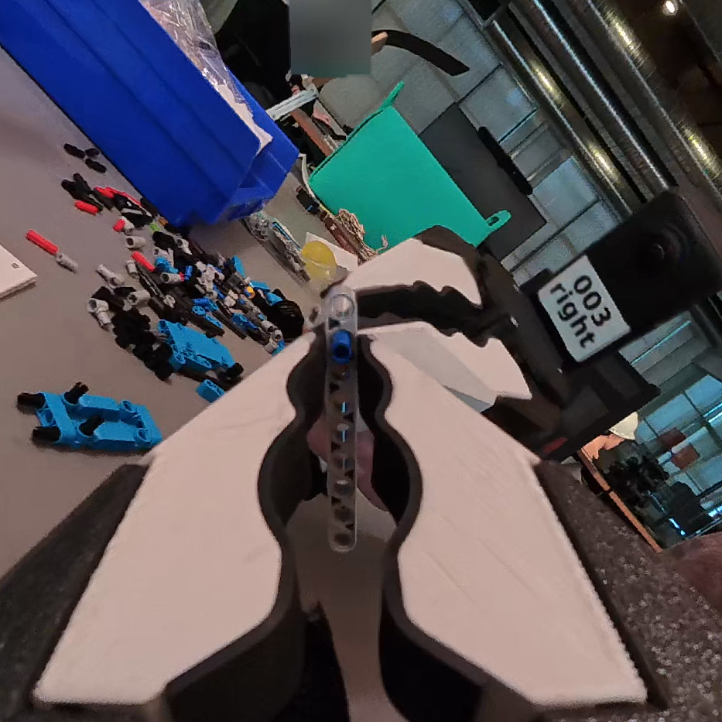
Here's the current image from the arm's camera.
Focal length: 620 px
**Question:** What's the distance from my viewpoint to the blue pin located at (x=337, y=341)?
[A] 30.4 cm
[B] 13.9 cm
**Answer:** [B]

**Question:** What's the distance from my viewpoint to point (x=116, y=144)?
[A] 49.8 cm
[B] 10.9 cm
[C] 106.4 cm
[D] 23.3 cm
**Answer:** [A]

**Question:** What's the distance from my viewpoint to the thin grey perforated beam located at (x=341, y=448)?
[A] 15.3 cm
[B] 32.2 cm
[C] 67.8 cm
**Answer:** [A]

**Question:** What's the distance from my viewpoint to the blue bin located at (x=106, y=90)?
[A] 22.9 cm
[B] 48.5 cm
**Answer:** [B]

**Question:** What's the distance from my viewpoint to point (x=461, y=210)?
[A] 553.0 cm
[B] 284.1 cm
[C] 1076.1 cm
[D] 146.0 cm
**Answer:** [D]

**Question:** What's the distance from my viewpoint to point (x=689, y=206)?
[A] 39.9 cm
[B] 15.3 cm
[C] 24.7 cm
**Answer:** [C]

